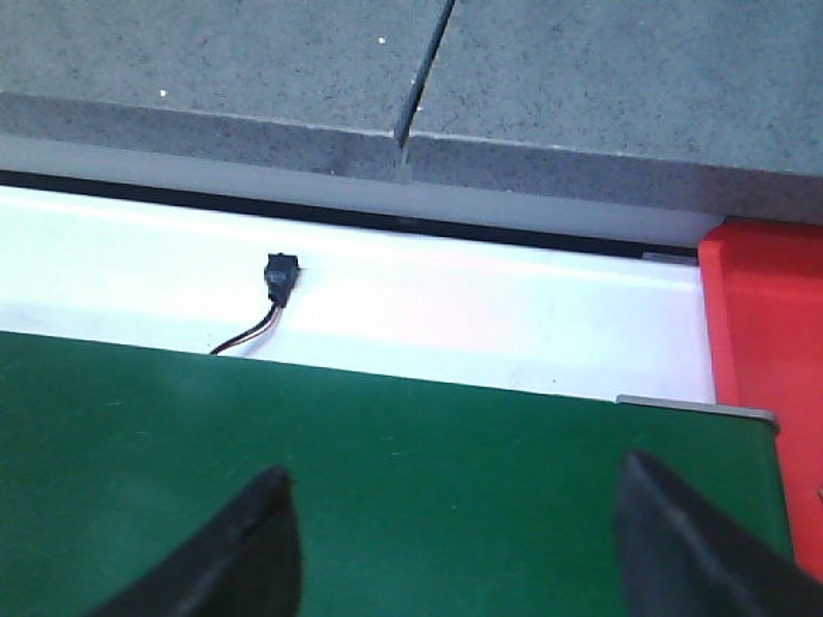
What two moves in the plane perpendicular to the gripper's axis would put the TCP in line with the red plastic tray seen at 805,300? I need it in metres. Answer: The gripper should go 0.239 metres to the right and 0.083 metres down.
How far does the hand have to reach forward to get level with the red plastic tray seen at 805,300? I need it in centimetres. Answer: 35.8 centimetres from the fingertips.
